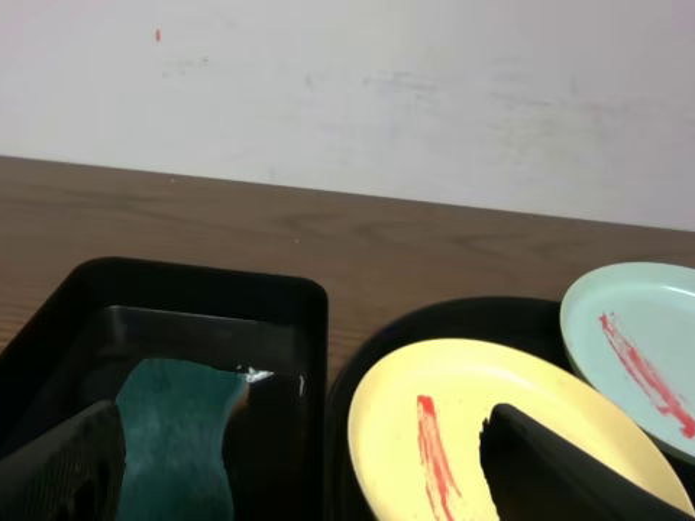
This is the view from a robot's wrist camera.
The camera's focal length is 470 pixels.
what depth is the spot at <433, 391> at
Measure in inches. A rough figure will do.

13 in

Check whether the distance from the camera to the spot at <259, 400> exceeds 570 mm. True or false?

False

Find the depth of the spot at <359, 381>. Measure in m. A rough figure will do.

0.31 m

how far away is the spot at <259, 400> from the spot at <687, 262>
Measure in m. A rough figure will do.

0.52 m

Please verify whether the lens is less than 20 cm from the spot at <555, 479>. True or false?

True

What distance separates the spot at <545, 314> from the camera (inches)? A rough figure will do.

16 in

